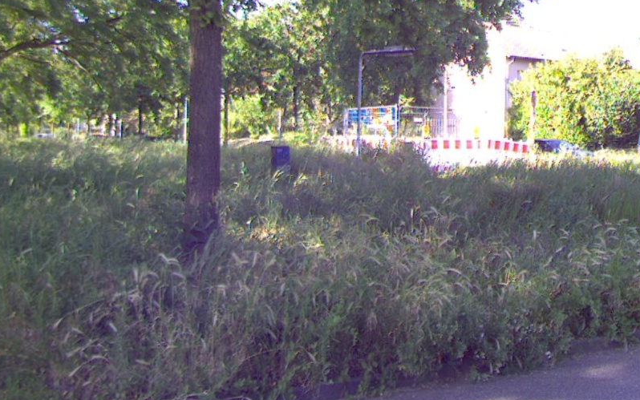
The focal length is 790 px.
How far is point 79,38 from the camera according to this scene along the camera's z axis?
33.2 meters

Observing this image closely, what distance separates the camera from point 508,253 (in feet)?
20.3

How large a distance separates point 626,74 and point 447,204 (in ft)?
153

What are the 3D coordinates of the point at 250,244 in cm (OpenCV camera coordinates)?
(-54, 33, 648)

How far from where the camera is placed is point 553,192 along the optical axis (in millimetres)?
8840

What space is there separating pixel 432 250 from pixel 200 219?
1.96 meters

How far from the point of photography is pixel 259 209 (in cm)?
827

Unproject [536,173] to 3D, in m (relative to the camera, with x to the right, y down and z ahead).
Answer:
(2.71, -0.31, 9.62)

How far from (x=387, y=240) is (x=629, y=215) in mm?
3425

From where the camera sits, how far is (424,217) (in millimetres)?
7397

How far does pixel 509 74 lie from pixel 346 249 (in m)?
54.1

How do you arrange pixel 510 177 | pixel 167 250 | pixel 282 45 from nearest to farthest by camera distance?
pixel 167 250
pixel 510 177
pixel 282 45

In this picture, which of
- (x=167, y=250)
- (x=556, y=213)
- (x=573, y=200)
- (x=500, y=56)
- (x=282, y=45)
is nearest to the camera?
(x=167, y=250)

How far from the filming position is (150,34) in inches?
1295

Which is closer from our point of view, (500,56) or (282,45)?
(282,45)

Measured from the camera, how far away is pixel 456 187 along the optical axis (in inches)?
394

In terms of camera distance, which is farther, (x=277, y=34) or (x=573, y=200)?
(x=277, y=34)

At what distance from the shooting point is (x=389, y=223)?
25.9ft

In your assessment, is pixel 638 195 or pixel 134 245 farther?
pixel 638 195

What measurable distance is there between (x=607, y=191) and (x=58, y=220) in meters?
6.03

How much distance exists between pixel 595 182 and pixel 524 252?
4.39 meters

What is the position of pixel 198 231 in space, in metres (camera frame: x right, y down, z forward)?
(-0.95, 0.23, 6.48)

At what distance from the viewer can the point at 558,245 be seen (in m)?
7.05
